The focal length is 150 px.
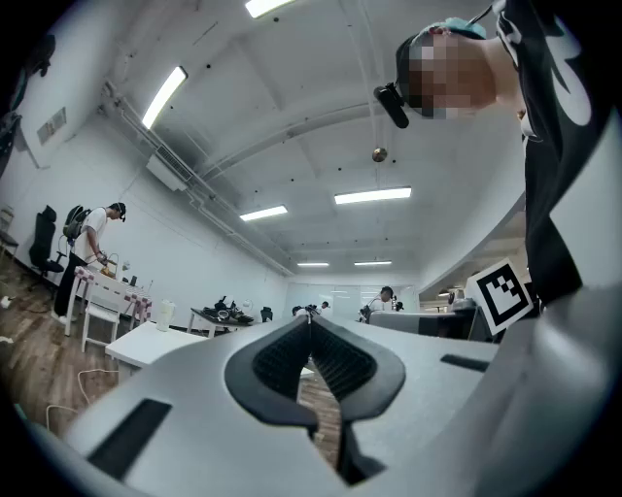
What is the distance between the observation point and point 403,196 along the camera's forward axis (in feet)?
6.17

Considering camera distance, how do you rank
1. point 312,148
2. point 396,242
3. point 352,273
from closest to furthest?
point 312,148, point 396,242, point 352,273

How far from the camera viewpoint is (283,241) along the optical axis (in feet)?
18.48

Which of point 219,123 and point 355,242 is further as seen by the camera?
point 355,242

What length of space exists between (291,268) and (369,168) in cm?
537.4

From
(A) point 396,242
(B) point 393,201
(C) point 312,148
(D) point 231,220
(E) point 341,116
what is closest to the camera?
(E) point 341,116

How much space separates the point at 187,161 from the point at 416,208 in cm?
535.7

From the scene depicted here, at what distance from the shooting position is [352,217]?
3.83m

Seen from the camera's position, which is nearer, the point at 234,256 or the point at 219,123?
the point at 219,123

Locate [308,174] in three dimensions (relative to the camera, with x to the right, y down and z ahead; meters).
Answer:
(-0.025, -1.437, 2.769)

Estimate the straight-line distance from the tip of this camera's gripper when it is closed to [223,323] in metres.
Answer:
2.03

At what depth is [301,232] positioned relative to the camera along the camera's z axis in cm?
488.0

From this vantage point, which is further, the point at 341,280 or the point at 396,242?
the point at 341,280

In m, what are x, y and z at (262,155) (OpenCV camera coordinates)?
(-0.882, -1.691, 2.428)

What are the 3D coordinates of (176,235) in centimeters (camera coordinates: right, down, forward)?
(-292.8, -21.8, 254.5)

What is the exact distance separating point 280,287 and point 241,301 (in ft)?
7.20

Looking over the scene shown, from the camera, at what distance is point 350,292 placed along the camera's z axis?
528.1cm

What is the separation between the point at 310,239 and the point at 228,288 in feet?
10.26

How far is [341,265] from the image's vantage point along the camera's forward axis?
19.358 ft

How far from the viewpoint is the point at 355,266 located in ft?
18.58

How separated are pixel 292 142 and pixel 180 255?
10.798 ft

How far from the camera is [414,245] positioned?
4.41m

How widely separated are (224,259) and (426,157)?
5213 millimetres

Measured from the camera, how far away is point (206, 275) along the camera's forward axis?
3216mm

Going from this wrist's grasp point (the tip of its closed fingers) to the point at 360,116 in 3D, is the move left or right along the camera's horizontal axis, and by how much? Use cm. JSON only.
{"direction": "right", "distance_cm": 68.7}

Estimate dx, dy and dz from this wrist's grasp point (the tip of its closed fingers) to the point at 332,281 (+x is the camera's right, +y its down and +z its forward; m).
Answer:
(0.921, 1.431, 5.623)

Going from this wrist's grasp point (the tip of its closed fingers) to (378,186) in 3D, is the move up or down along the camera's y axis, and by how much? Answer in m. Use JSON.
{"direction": "up", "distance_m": 0.960}
